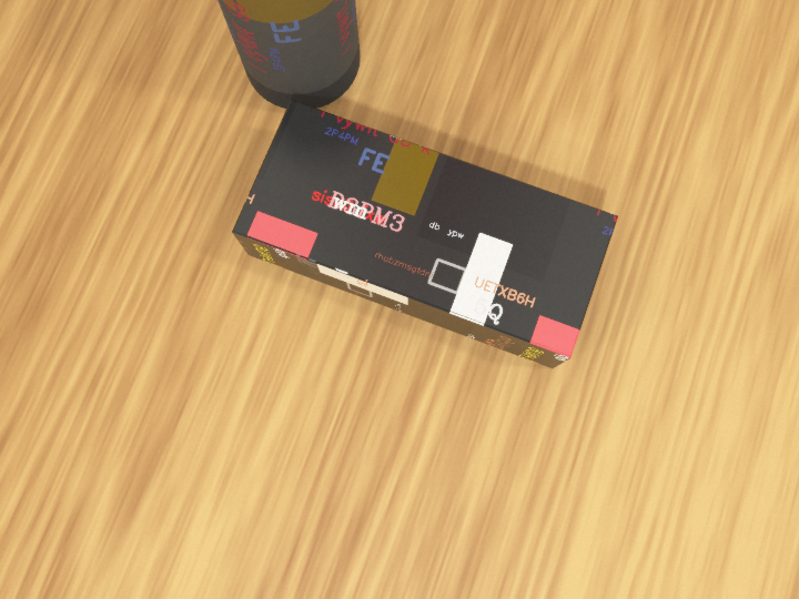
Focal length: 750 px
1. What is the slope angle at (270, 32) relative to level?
90°
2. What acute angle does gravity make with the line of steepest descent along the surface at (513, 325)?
90°
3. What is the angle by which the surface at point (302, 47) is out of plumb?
0°
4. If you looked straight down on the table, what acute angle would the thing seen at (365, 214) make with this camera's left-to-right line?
21°
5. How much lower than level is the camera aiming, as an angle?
78°
